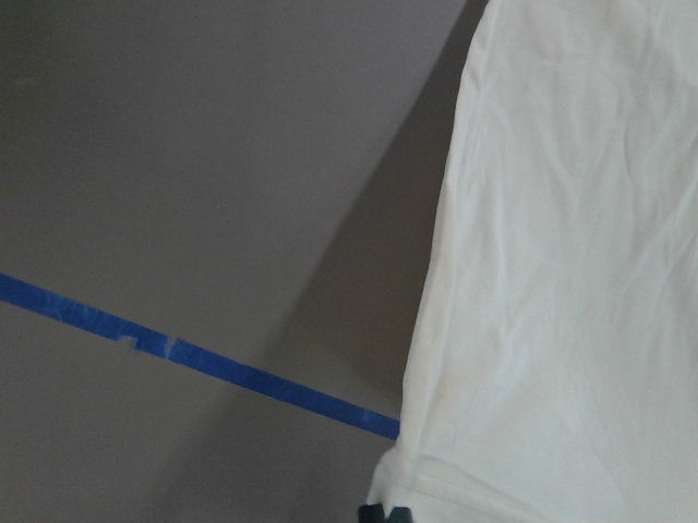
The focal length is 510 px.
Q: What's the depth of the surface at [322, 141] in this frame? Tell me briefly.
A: Approximately 22.7 centimeters.
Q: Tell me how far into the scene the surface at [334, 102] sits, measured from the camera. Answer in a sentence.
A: It's roughly 22.6 centimeters from the lens.
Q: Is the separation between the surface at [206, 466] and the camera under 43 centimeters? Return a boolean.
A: true
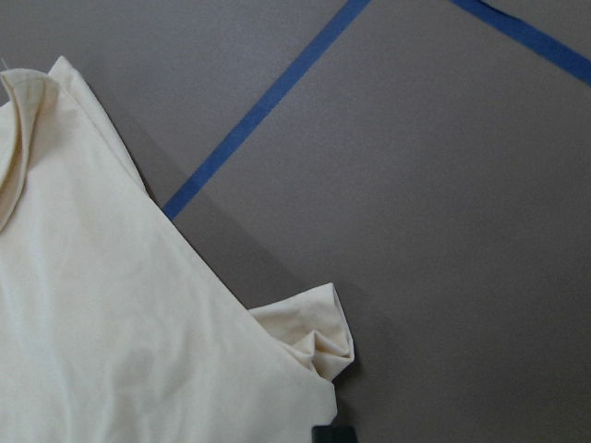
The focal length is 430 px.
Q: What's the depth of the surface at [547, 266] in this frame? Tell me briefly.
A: Approximately 17.7 centimeters.
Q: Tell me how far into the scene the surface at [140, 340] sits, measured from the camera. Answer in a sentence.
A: It's roughly 20.5 centimeters from the lens.
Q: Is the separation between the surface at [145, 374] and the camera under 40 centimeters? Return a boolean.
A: true
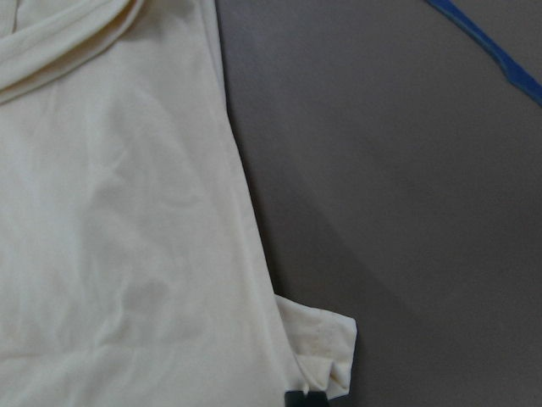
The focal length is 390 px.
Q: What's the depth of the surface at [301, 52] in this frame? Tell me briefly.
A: Approximately 20.8 centimeters.
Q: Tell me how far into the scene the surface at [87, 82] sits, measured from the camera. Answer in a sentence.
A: It's roughly 22.5 centimeters from the lens.
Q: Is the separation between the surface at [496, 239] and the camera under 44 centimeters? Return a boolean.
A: true
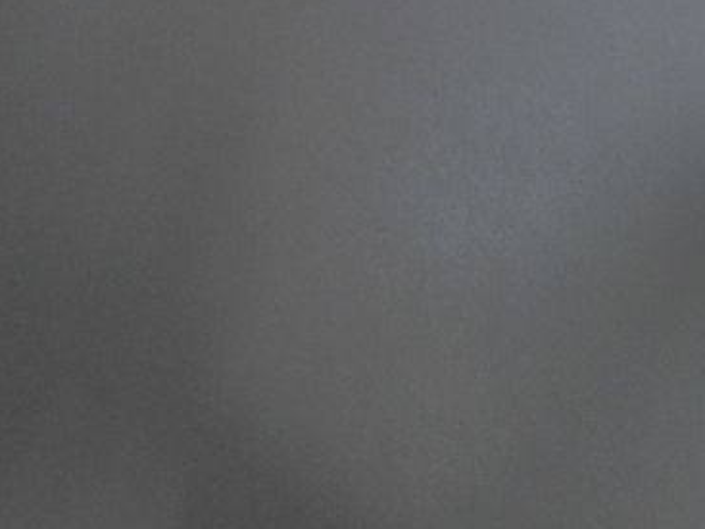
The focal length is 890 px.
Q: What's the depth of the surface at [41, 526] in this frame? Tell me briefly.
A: Approximately 20.3 centimeters.
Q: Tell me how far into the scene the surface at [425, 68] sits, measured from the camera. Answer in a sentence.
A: It's roughly 28.7 centimeters from the lens.
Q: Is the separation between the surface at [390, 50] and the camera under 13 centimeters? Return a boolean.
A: false
